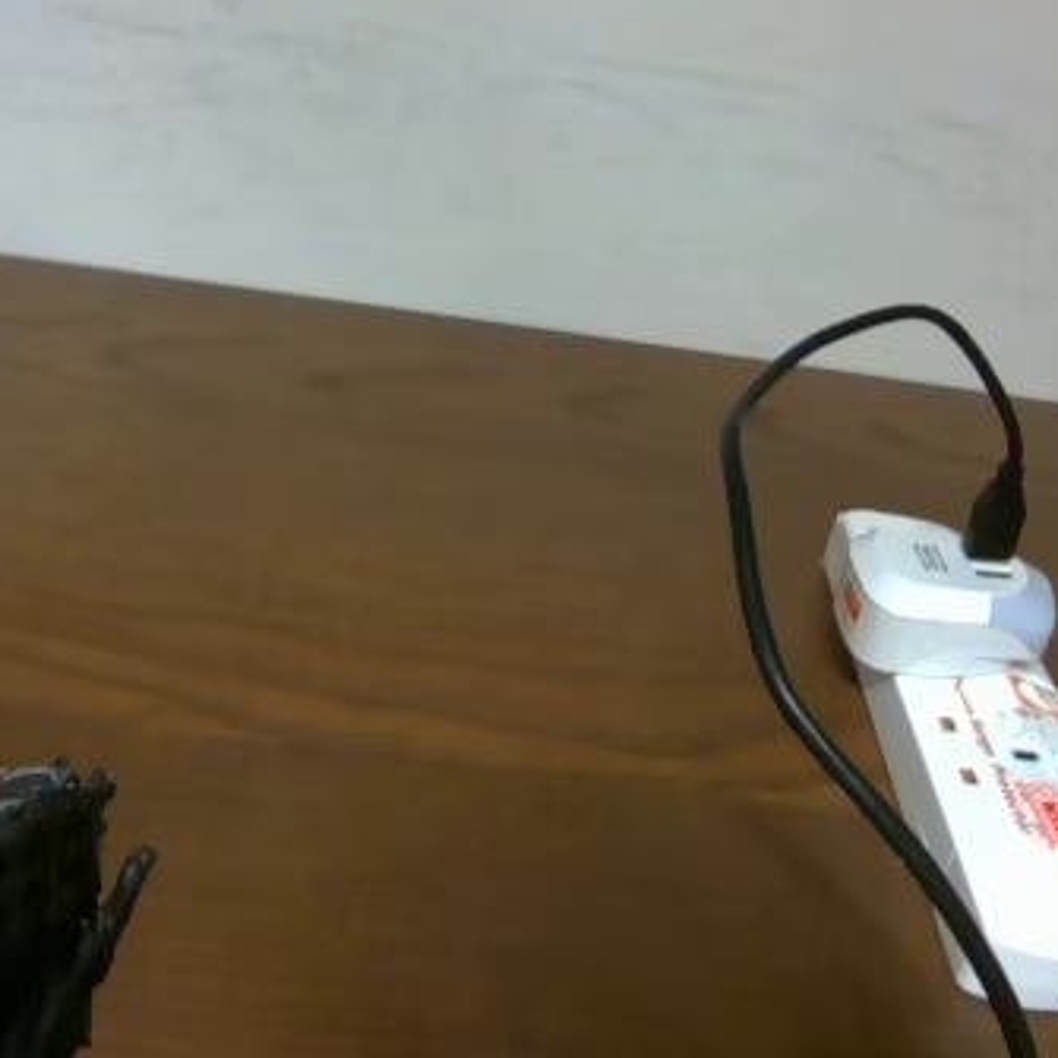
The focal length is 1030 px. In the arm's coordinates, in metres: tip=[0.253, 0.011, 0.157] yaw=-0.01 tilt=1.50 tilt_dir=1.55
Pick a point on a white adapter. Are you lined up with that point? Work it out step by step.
White adapter: pixel (945, 617)
Where the gripper would land, going straight down: below the picture
Error right in the picture ≈ 0.130 m
Error up in the picture ≈ 0.206 m
Picture right, in the arm's axes = (cos(yaw), sin(yaw)) = (cos(-0.01), sin(-0.01)) = (1.000, -0.010)
Picture up, in the arm's axes = (-sin(yaw), cos(yaw)) = (0.010, 1.000)
Move = error right · picture right + error up · picture up = 0.130 · (1.000, -0.010) + 0.206 · (0.010, 1.000) = (0.132, 0.205) m
Goal = tip + move = (0.253, 0.011) + (0.132, 0.205) = (0.385, 0.216) m
Length of the move = √(0.132² + 0.205²) = 0.244 m
Lined up (within 0.02 m)? 0.244 ≥ 0.02, so no
